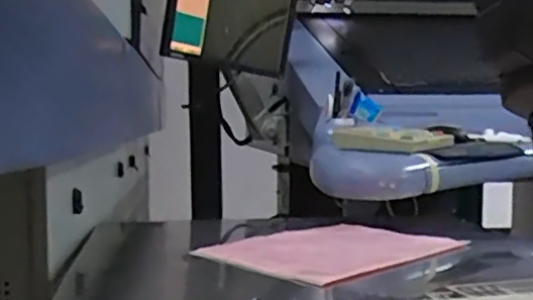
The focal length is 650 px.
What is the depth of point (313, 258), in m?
0.845
